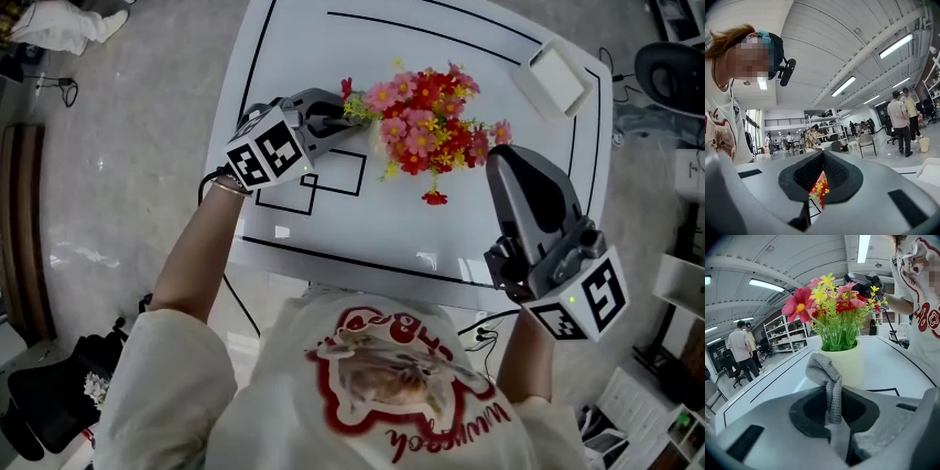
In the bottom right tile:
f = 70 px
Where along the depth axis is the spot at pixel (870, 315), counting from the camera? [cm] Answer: About 214.2 centimeters from the camera.
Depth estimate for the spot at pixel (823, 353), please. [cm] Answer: It's about 12.5 centimeters away.
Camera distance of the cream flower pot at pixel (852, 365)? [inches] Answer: It's roughly 4.5 inches from the lens.
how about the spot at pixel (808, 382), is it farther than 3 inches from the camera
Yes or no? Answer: yes
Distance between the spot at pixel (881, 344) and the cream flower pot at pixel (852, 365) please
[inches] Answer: Somewhere around 13.2 inches.
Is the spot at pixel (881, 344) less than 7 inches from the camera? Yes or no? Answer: no
